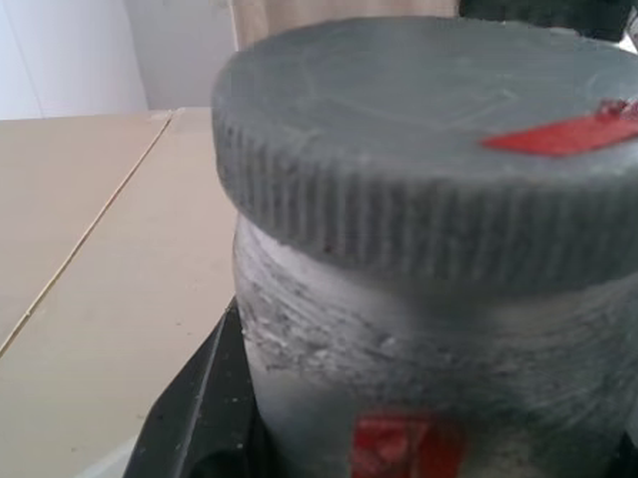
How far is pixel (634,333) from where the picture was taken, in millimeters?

56 mm from the camera.

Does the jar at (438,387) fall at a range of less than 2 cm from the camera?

Nope.

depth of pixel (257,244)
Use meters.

About 0.057 m.

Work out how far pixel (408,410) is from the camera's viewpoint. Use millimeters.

Looks like 54 mm.

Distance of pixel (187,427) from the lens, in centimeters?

Somewhere near 6.2 cm.

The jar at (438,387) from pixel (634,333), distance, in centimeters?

It's about 2.2 cm.

